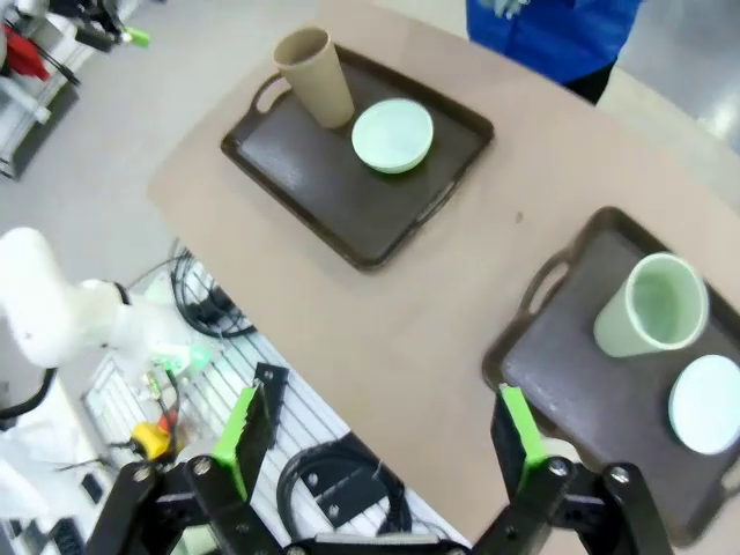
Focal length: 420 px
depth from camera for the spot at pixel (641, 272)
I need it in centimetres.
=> 35cm
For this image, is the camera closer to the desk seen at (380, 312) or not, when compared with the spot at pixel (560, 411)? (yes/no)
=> no
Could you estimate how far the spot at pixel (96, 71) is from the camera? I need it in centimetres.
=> 254cm
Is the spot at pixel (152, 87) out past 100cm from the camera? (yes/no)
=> yes
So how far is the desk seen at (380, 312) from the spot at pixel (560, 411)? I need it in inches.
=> 10in
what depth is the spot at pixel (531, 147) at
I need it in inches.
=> 22in
